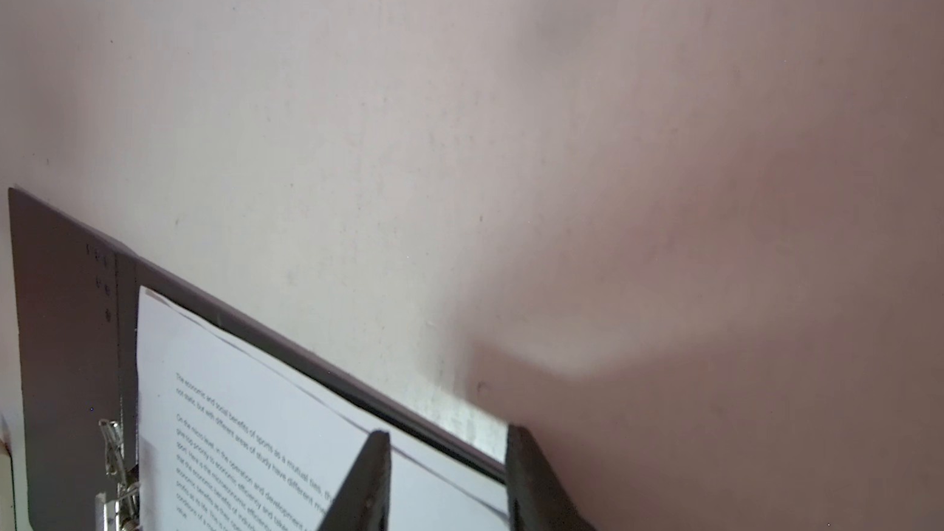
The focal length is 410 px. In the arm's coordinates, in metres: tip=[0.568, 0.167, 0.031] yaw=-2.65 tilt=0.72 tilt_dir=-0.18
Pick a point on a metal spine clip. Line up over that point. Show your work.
Metal spine clip: pixel (118, 510)
Where the gripper would land: (467, 427)
Gap right in the image ≈ -0.225 m
Gap up in the image ≈ -0.111 m
Image right, in the arm's axes = (cos(yaw), sin(yaw)) = (cos(-2.65), sin(-2.65)) = (-0.882, -0.472)
Image up, in the arm's axes = (-sin(yaw), cos(yaw)) = (0.472, -0.882)
Move = gap right × image right + gap up × image up = -0.225 × (-0.882, -0.472) + (-0.111) × (0.472, -0.882) = (0.146, 0.204) m
Target = tip + move = (0.568, 0.167) + (0.146, 0.204) = (0.714, 0.371) m
Length of the move = √(0.146² + 0.204²) = 0.251 m
Lined up before moving (within 0.02 m)? 0.251 ≥ 0.02, so no
